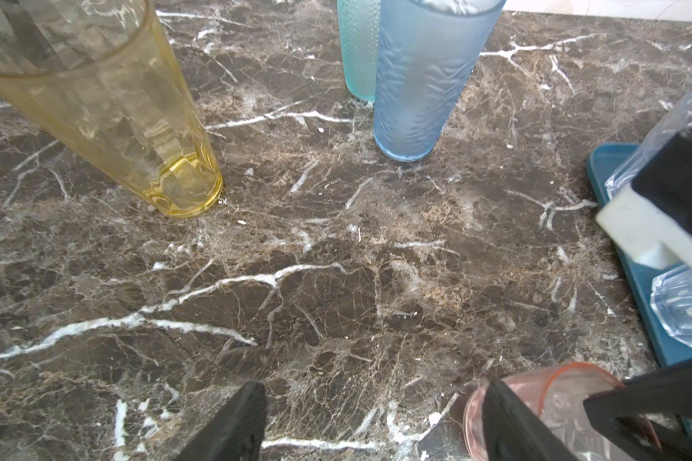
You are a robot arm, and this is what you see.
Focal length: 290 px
How far apart are the fingertips and the blue tumbler seen at (443, 16)? -> 19.1 centimeters
How far do I need to slide sideways to line up with the blue tray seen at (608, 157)? -> 26.2 centimeters to the right
how far is the blue tray in front of gripper along the direction its pointing -> 26.2 centimeters
